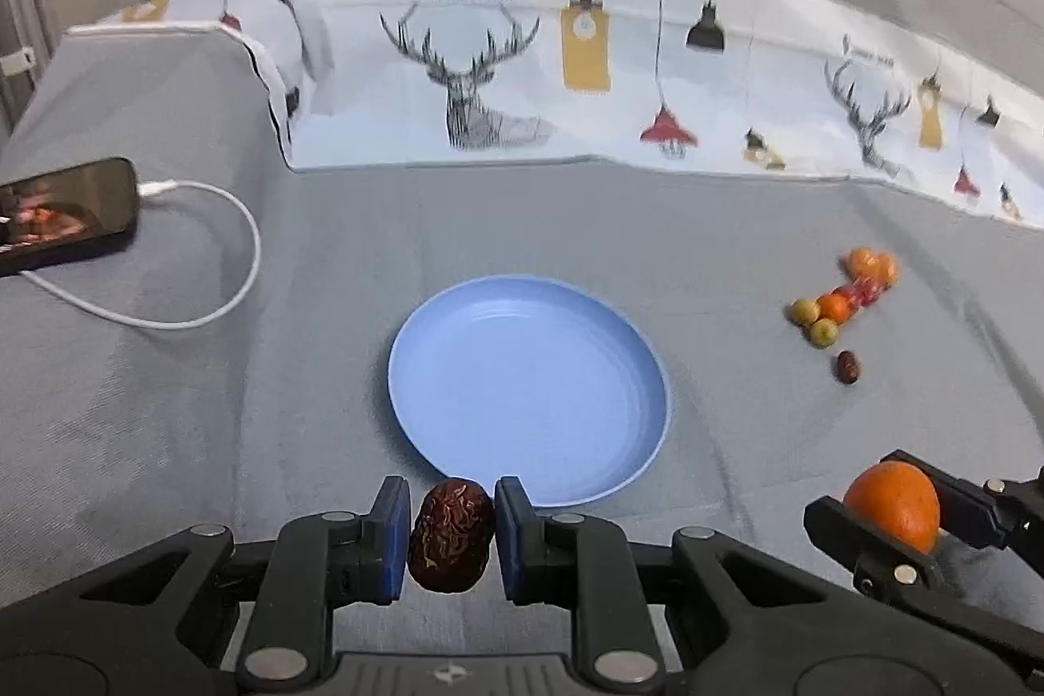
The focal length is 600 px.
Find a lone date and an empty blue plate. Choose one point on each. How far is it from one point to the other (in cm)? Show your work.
Lone date: pixel (847, 365), depth ≈ 44.1 cm
Empty blue plate: pixel (529, 389), depth ≈ 42.0 cm
Gap across the image ≈ 29.1 cm
Depth gap = 44.1 - 42.0 = 2.1 cm
Straight-line distance = √(gap across the image² + depth gap²) = √(29.1² + 2.1²) = 29.2 cm
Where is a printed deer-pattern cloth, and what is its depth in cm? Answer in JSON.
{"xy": [553, 77], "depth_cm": 64.8}
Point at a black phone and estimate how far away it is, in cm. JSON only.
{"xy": [17, 229], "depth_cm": 25.2}
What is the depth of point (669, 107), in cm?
66.4
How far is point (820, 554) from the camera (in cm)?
33.8
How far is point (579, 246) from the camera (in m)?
0.529
